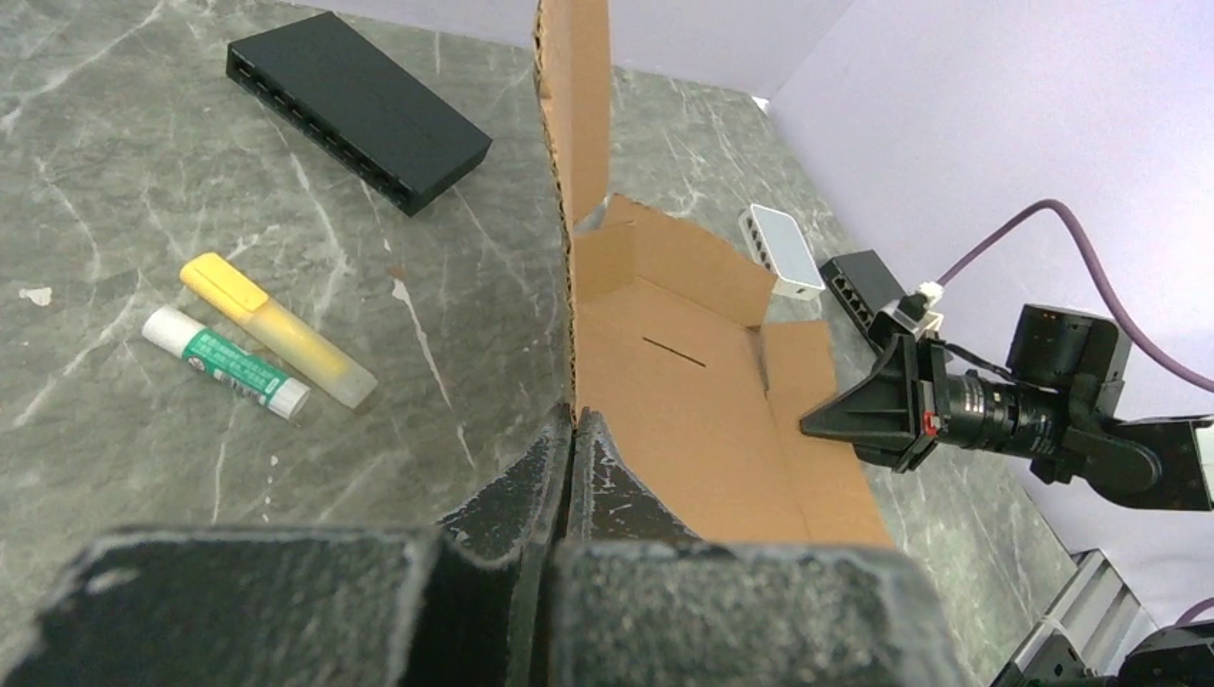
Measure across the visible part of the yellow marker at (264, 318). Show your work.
Physical span ≈ 11.6 cm
Edge pixels: (191, 261), (365, 397)
Span in the image = sqrt((365 - 191)^2 + (397 - 261)^2) = 221 px
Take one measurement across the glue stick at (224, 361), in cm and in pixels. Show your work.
Physical span ≈ 8.3 cm
Edge pixels: (150, 318), (301, 406)
Span in the image = sqrt((301 - 150)^2 + (406 - 318)^2) = 175 px
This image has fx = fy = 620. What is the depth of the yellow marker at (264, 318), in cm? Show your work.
Depth = focal length * physical span / span in the image = 620 * 11.6 / 221 = 32.5 cm
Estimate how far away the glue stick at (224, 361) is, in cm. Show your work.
Depth = focal length * physical span / span in the image = 620 * 8.3 / 175 = 29.4 cm
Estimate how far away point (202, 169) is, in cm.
37.7
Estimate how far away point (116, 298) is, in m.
0.314
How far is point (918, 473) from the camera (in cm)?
59.1
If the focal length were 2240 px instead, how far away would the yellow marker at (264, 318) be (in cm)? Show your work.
Depth = focal length * physical span / span in the image = 2240 * 11.6 / 221 = 117.6 cm
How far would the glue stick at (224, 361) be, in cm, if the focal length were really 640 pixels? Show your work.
Depth = focal length * physical span / span in the image = 640 * 8.3 / 175 = 30.4 cm
